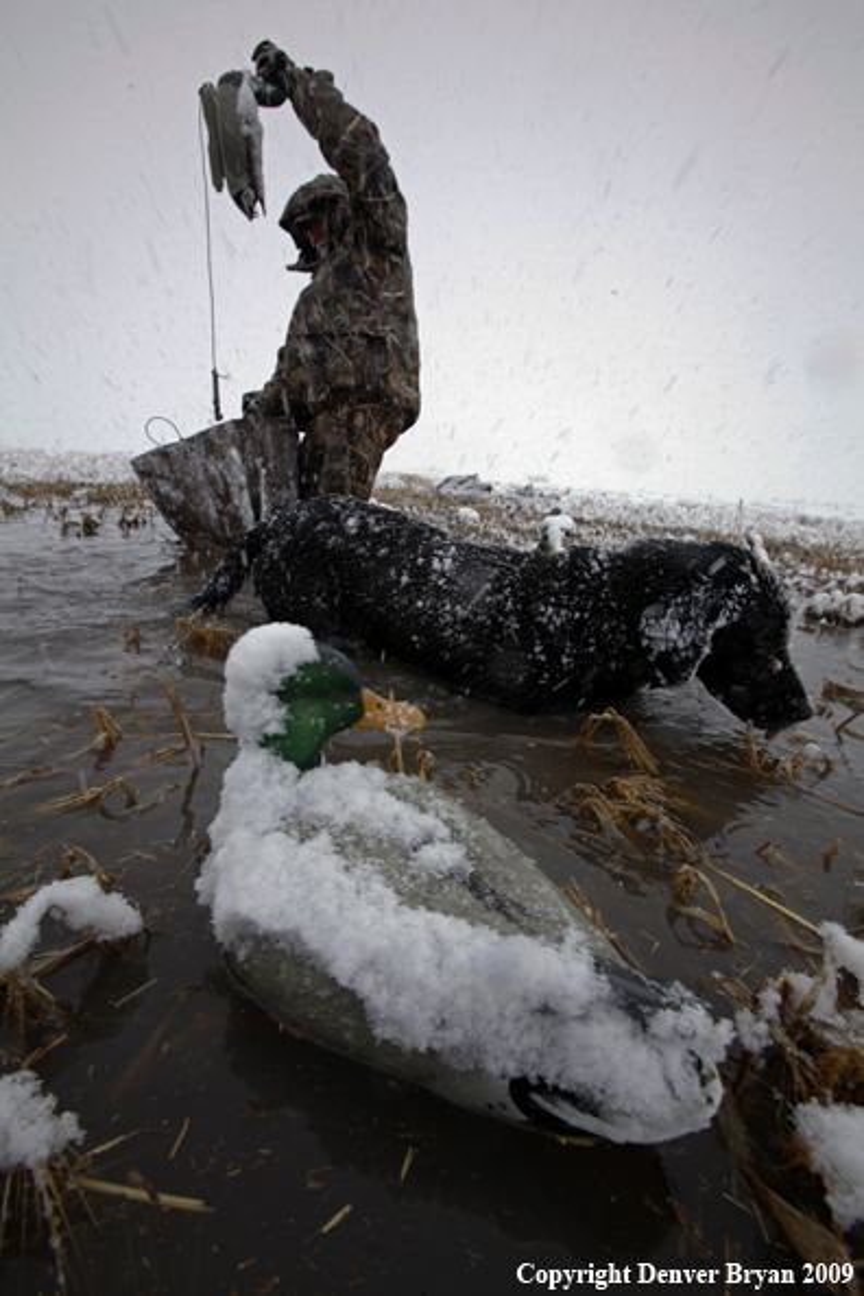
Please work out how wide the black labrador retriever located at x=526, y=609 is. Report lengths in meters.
0.27 metres
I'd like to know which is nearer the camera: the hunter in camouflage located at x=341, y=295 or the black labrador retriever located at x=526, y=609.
the black labrador retriever
